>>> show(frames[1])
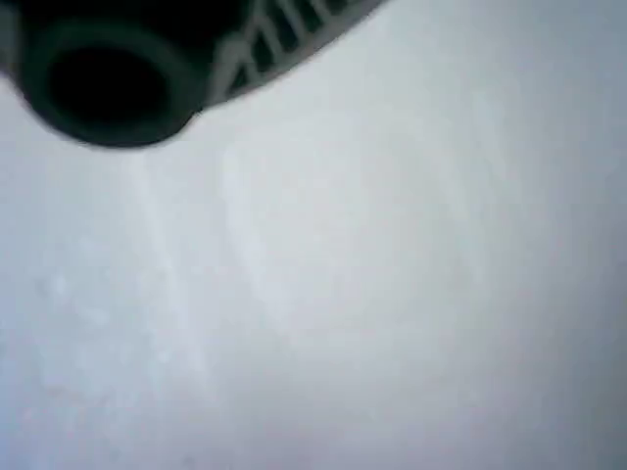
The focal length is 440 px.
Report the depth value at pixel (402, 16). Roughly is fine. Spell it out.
eighteen centimetres

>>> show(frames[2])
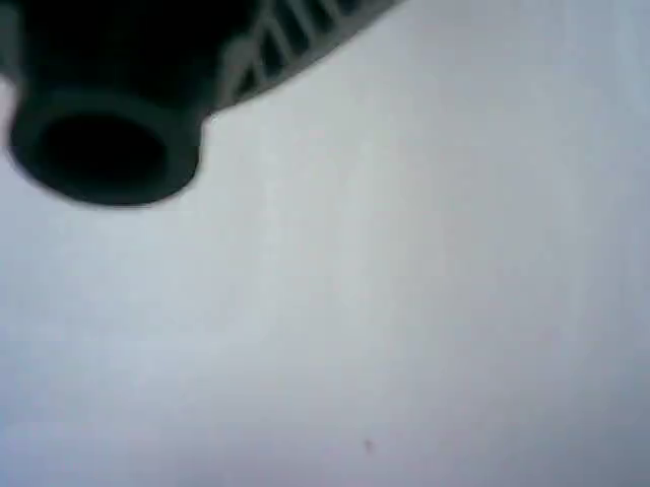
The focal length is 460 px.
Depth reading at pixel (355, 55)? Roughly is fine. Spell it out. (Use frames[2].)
nineteen centimetres

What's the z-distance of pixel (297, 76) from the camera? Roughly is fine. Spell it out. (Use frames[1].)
nineteen centimetres

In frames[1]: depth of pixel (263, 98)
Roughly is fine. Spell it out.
twenty centimetres

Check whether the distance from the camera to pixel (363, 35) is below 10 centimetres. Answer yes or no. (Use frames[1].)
no

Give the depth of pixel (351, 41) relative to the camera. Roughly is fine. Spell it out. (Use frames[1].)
nineteen centimetres

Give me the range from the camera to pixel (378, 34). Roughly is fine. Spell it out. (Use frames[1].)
eighteen centimetres

